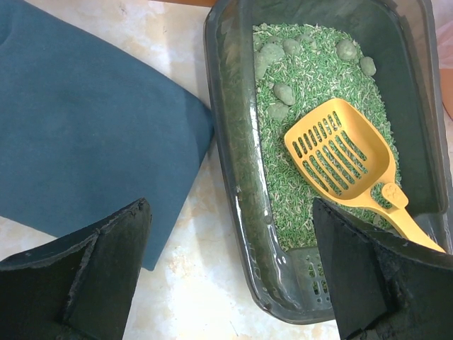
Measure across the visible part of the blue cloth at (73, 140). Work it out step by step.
Physical size ~ 19.4 cm
Endpoints: (35, 228), (115, 48)
Apparent size = sqrt((115 - 35)**2 + (228 - 48)**2) = 197 px
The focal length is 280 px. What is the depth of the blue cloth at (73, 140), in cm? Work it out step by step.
Depth = focal length * physical size / apparent size = 280 * 19.4 / 197 = 27.6 cm
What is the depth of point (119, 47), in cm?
31.4
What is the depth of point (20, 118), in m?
0.248
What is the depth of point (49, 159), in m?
0.261
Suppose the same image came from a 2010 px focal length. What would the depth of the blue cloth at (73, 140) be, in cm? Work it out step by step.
Depth = focal length * physical size / apparent size = 2010 * 19.4 / 197 = 197.9 cm
